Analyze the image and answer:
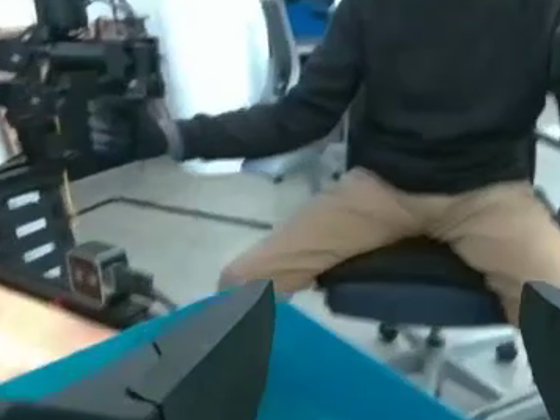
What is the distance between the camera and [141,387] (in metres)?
0.064

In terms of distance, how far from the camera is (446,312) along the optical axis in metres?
0.820

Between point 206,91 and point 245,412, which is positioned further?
point 206,91

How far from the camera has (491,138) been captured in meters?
0.765

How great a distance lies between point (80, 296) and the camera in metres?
0.474

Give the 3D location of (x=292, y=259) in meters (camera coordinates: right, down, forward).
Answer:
(0.024, 0.087, 0.898)

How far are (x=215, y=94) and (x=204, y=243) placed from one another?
1.420 m

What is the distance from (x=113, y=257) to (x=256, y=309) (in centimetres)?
38.6

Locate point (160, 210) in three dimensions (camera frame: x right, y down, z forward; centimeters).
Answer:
(-70.2, 0.6, 317.5)

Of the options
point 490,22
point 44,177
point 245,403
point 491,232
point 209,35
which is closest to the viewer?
point 245,403

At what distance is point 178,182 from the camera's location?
362.1 cm

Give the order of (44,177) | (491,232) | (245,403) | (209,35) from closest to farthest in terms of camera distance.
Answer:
(245,403) < (491,232) < (44,177) < (209,35)

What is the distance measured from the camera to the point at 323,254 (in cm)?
89.3

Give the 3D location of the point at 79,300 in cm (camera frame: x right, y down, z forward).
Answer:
(-17.6, 8.0, 47.7)

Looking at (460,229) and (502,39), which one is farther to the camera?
(460,229)

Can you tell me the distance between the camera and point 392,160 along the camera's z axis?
837 mm

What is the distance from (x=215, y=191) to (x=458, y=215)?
2659 millimetres

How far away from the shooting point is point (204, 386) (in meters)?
0.072

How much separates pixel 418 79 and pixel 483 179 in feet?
0.667

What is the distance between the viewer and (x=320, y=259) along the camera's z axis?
2.937 ft

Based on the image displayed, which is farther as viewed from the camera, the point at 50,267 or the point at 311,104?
the point at 50,267

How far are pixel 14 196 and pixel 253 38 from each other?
316.0 centimetres

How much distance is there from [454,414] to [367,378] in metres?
0.054
